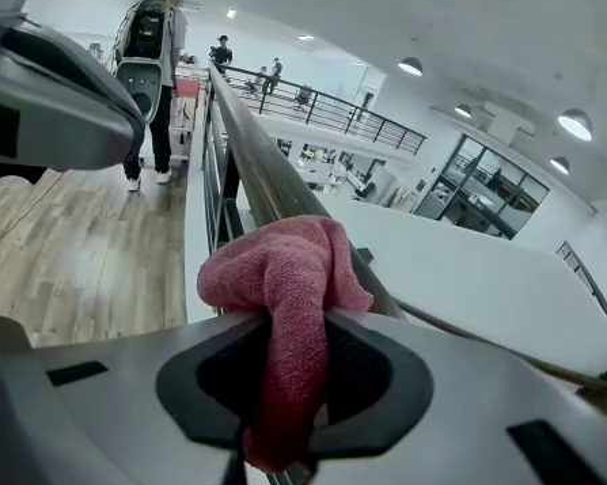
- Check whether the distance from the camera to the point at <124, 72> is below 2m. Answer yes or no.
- yes
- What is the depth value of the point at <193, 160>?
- Close to 204.7cm.
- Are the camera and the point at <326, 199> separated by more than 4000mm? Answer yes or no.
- no
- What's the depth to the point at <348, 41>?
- Approximately 368.4cm.
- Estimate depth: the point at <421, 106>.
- The point at <421, 106> sits about 645.8cm away.
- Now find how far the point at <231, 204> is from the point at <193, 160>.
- I get 198.2cm.
